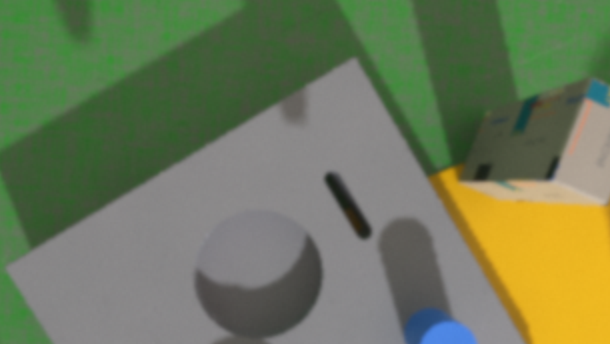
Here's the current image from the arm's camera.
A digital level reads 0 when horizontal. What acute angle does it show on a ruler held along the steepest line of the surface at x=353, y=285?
~0°
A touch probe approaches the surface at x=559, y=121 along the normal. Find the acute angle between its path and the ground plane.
~0°
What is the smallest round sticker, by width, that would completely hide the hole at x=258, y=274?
~53 millimeters
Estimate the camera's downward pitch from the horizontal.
~85°
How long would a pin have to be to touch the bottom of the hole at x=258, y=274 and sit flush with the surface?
~11 millimeters
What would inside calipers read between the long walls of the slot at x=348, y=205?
~7 millimeters
